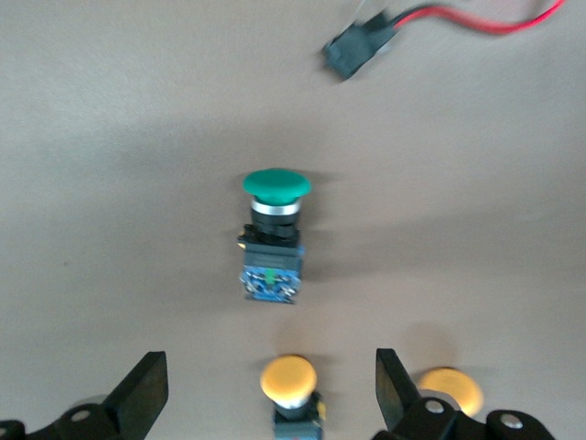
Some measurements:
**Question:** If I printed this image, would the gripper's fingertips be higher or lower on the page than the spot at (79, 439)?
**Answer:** The gripper's fingertips are higher in the image.

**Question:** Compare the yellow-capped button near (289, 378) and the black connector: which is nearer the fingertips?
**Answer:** The yellow-capped button.

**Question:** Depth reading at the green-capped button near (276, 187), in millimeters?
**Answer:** 200 millimeters.

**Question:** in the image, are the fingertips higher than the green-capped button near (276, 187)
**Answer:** No.

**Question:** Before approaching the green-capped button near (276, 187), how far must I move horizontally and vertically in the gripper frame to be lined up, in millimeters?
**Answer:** 1 millimeter to the left, 79 millimeters up.

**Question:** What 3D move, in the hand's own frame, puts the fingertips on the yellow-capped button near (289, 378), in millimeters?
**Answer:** 6 millimeters to the right, 55 millimeters down, 83 millimeters forward.

